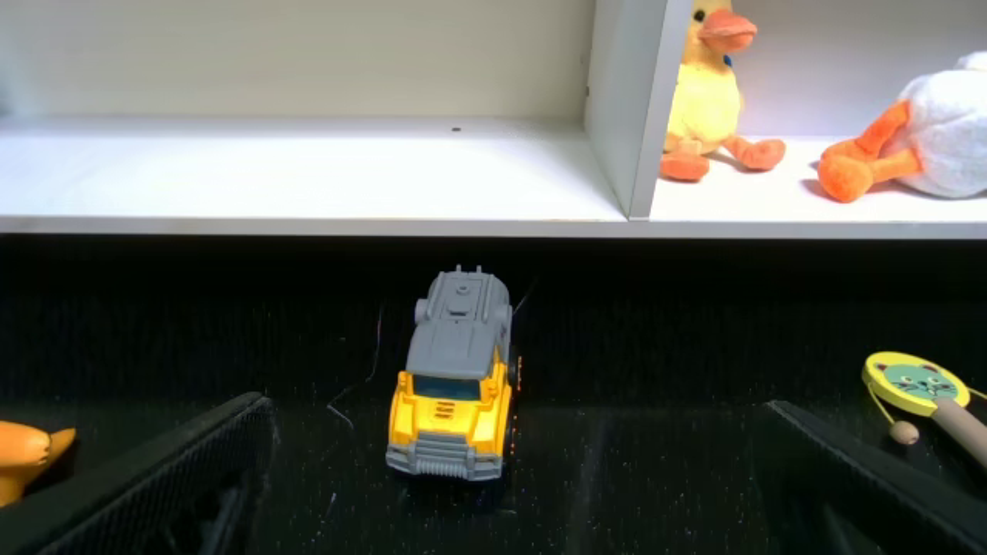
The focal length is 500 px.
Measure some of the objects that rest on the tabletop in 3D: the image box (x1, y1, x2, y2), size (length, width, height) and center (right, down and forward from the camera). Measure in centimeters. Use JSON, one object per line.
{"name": "yellow toy truck", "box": [386, 267, 520, 481], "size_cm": [9.3, 5.7, 7.2], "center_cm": [-1.6, 5.7, 26.5]}

